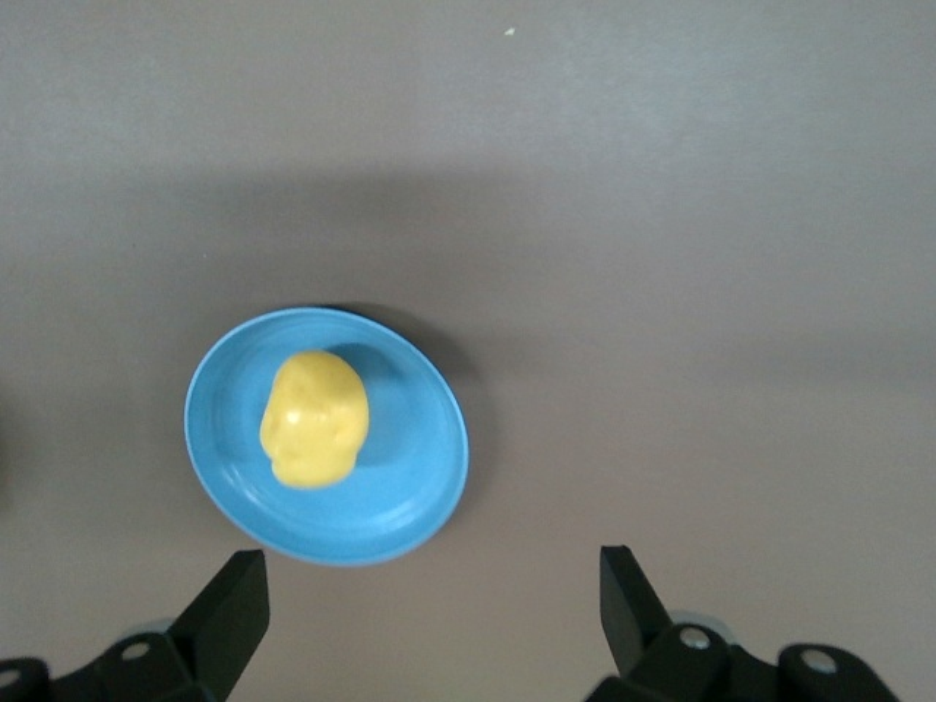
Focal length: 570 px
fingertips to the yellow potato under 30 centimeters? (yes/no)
Yes
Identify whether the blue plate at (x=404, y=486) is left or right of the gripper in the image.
left
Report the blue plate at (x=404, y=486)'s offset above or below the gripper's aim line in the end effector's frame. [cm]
down: 6.6
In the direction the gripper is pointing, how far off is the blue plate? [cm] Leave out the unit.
24.5
